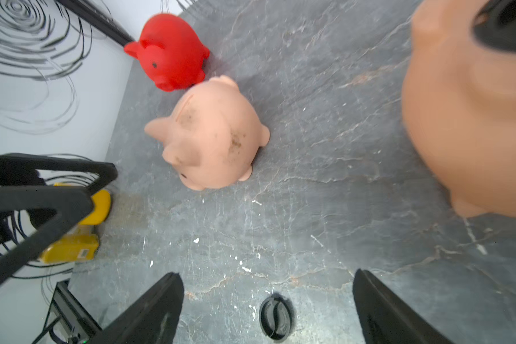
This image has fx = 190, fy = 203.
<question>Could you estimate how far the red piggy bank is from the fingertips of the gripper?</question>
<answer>Approximately 14.1in.</answer>
